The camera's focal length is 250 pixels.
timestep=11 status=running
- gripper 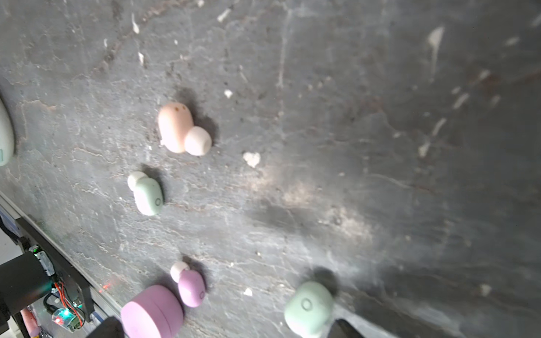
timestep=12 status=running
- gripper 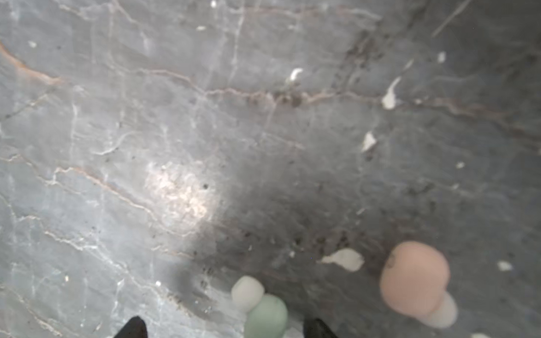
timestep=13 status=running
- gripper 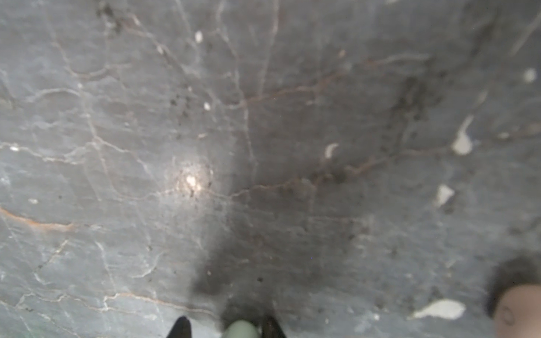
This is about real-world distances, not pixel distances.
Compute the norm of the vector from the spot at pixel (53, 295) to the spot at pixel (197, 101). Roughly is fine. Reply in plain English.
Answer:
The real-world distance between the spot at pixel (53, 295) and the spot at pixel (197, 101) is approximately 111 millimetres.
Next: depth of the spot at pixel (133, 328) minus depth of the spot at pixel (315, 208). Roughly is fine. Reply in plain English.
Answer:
From the camera, the spot at pixel (133, 328) is more distant than the spot at pixel (315, 208) by 26 millimetres.
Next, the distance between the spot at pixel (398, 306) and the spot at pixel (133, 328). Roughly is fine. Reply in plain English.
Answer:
Measured point to point, the spot at pixel (398, 306) and the spot at pixel (133, 328) are 107 millimetres apart.
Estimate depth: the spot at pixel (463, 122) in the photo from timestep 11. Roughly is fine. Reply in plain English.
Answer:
The spot at pixel (463, 122) in the photo from timestep 11 is at a depth of 76 millimetres.
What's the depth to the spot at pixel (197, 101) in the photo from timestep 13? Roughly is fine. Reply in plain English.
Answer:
The depth at the spot at pixel (197, 101) in the photo from timestep 13 is 63 millimetres.
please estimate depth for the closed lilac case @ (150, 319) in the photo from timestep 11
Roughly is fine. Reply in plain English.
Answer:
Along the camera's viewing axis, the closed lilac case @ (150, 319) in the photo from timestep 11 is 147 millimetres out.
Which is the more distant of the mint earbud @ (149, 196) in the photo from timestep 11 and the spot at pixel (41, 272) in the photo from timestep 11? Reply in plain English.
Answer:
Of the mint earbud @ (149, 196) in the photo from timestep 11 and the spot at pixel (41, 272) in the photo from timestep 11, the one farther from the camera is the spot at pixel (41, 272) in the photo from timestep 11.
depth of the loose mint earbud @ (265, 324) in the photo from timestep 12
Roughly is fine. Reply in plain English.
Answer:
The loose mint earbud @ (265, 324) in the photo from timestep 12 sits 93 millimetres from the camera.
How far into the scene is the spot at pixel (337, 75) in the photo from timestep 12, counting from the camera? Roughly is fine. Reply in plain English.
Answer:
Measured from the camera, the spot at pixel (337, 75) in the photo from timestep 12 is 82 millimetres away.
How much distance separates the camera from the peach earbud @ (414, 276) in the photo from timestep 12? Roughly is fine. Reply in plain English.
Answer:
The camera is separated from the peach earbud @ (414, 276) in the photo from timestep 12 by 78 millimetres.
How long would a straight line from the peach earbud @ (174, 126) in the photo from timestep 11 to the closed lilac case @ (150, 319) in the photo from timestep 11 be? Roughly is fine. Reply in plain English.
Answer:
Measured in 3D, the distance from the peach earbud @ (174, 126) in the photo from timestep 11 to the closed lilac case @ (150, 319) in the photo from timestep 11 is 125 millimetres.
